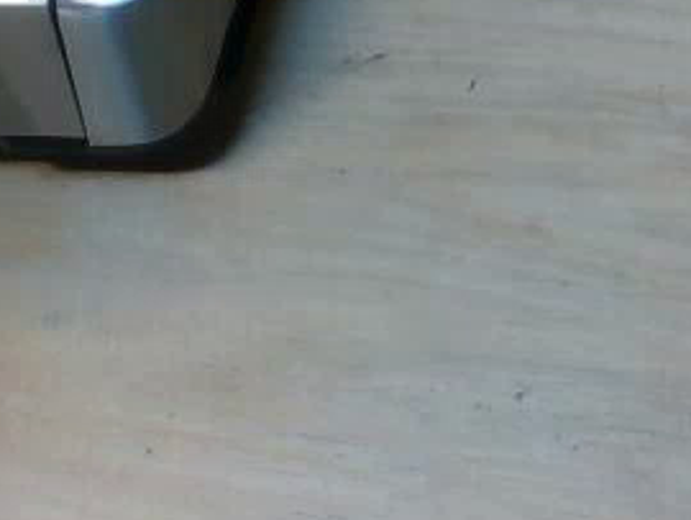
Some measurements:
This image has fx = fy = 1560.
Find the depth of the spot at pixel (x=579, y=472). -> 30.2 cm
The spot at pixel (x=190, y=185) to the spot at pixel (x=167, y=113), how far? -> 2.2 cm
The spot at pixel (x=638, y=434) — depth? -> 30.4 cm
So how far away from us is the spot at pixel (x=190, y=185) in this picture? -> 36.0 cm
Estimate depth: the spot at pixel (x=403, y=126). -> 35.7 cm
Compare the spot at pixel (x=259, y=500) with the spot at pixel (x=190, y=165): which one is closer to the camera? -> the spot at pixel (x=259, y=500)
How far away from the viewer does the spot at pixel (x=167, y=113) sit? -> 34.5 cm
